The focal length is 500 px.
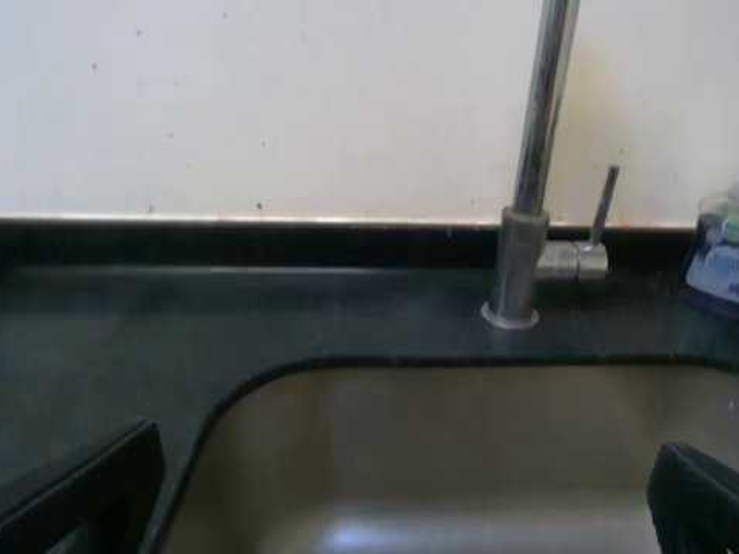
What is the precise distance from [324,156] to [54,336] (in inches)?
10.06

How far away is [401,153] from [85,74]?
0.906 feet

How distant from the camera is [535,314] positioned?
0.38 meters

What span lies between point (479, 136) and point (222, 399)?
30.6cm

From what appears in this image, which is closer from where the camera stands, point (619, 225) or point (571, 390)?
point (571, 390)

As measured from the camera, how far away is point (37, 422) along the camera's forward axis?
31.1 centimetres

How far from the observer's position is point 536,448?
0.28m

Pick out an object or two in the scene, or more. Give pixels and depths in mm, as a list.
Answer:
- basin (533,447): 286 mm
- tap (541,170): 333 mm

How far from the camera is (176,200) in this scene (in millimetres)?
486

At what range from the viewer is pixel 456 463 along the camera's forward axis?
278mm

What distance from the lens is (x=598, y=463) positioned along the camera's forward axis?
0.27 metres

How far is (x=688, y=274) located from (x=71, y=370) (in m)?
0.46

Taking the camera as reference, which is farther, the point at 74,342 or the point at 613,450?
the point at 74,342

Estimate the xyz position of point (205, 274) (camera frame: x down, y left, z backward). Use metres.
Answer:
(-0.002, 0.141, -0.450)

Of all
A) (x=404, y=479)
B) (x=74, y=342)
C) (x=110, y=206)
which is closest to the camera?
(x=404, y=479)

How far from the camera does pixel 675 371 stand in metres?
0.33

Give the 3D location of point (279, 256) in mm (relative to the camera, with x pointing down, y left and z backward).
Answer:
(-19, 80, -460)

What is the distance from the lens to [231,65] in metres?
0.43
